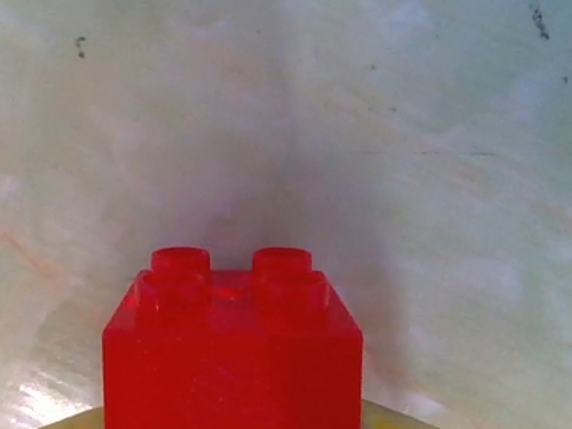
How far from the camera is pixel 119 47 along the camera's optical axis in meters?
0.10

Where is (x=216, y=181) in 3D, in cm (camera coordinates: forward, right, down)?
(10.5, -1.3, -0.6)

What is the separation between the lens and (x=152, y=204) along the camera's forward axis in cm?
10.5

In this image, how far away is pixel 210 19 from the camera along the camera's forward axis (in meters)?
0.10

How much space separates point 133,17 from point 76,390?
7.0 centimetres

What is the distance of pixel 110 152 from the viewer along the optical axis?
10.3 centimetres

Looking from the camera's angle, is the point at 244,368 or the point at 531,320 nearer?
the point at 244,368

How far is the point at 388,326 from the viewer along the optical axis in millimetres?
111

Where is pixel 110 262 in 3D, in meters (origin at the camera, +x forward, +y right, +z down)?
(0.106, -0.032, 0.009)

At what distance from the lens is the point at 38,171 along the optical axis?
0.10 metres

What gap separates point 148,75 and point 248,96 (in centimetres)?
1.8

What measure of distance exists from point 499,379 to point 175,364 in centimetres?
6.8

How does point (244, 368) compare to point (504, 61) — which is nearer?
point (244, 368)

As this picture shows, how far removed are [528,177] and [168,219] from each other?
0.210 ft

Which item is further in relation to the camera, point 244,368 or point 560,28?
point 560,28

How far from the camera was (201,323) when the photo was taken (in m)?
0.07

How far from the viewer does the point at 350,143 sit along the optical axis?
0.346ft

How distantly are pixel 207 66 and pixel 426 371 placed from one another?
0.07 m

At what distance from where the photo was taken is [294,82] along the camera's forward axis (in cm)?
10.4

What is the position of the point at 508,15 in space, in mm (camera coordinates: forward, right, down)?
(104, 37, -34)
